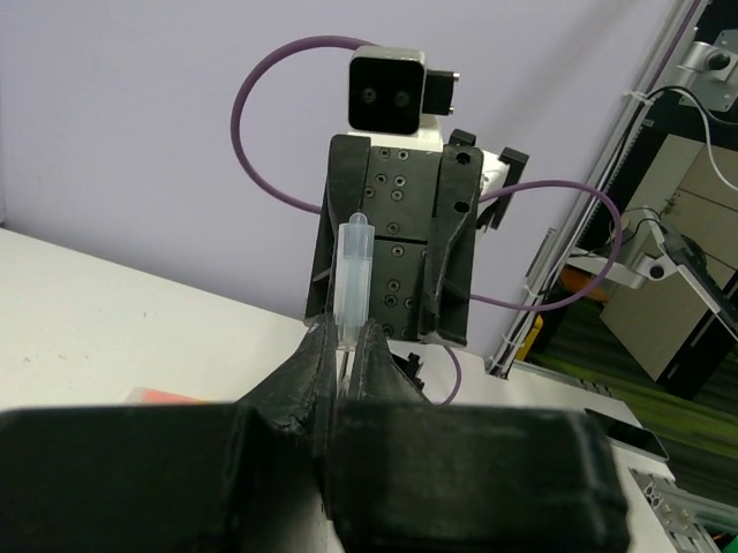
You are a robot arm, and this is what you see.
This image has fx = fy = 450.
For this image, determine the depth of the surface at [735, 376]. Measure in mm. about 3651 mm
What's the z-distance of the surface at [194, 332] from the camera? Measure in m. about 0.728 m
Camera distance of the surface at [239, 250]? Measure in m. about 0.854 m
